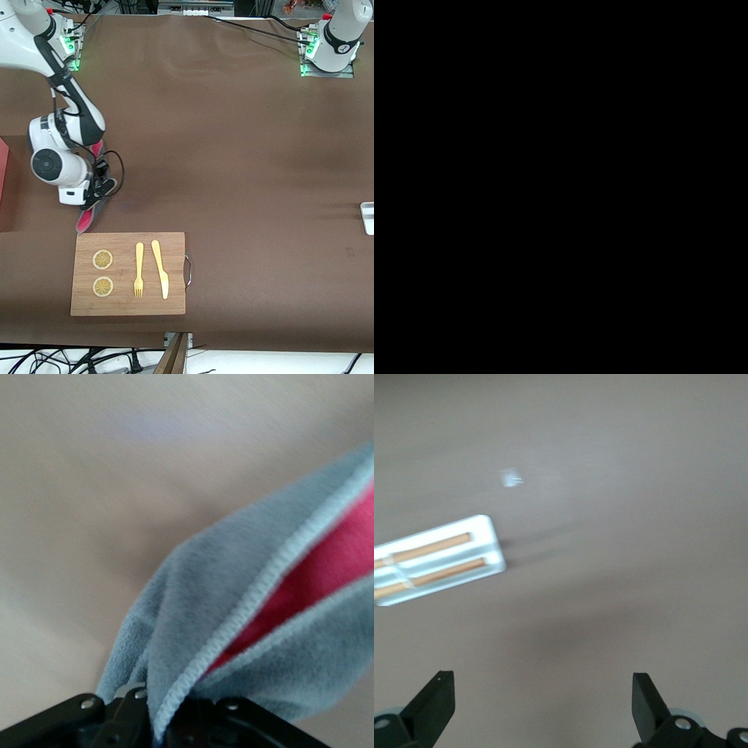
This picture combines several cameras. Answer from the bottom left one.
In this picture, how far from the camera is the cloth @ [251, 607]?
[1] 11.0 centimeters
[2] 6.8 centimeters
1
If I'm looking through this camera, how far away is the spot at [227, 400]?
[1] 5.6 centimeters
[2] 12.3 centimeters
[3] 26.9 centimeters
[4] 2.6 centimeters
2
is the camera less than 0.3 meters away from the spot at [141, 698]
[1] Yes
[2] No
1
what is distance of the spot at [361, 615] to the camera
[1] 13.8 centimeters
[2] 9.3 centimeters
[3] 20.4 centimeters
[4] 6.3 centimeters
1
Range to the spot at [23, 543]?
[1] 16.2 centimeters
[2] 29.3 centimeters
1
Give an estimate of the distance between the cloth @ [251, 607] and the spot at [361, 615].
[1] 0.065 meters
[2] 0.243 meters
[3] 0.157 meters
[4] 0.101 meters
1
